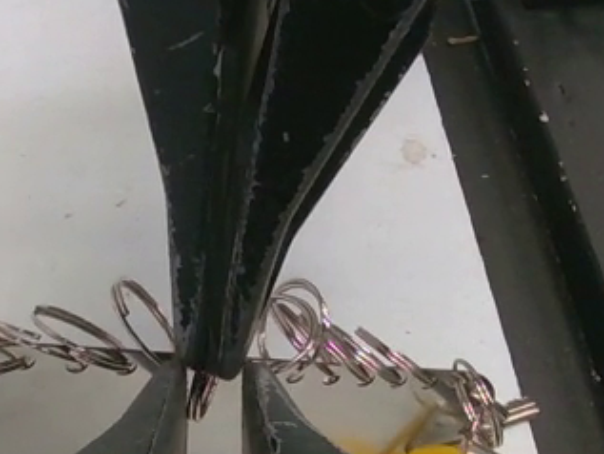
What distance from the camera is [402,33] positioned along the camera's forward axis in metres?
0.097

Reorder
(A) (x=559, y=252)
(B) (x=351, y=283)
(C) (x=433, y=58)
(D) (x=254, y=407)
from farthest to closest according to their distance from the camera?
(C) (x=433, y=58), (A) (x=559, y=252), (B) (x=351, y=283), (D) (x=254, y=407)

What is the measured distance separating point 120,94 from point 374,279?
0.135 meters

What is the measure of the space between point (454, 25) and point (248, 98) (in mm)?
296

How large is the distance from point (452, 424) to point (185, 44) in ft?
0.428

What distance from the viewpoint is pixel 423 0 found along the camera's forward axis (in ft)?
0.307

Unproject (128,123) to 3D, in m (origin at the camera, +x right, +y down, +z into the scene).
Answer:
(-0.073, -0.043, 0.310)

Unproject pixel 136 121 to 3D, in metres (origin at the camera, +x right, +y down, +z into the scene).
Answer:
(-0.070, -0.044, 0.311)

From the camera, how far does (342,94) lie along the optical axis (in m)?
0.102

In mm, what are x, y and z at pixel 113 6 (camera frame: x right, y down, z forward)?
(-88, -102, 347)

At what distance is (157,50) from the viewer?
0.102 metres

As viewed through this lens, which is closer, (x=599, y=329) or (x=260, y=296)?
(x=260, y=296)

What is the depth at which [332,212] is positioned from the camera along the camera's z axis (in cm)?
29.7

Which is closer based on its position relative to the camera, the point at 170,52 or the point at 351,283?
the point at 170,52

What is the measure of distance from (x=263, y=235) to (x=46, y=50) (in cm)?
24.9

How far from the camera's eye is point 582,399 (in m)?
0.270

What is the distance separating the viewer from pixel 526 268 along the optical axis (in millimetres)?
302

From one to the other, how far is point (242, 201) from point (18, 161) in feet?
0.681

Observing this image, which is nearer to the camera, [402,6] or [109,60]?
[402,6]

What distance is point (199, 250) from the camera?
12.1 cm

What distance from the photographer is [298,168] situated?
0.110 meters

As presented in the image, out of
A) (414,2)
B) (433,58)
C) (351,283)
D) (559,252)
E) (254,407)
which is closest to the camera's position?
(414,2)
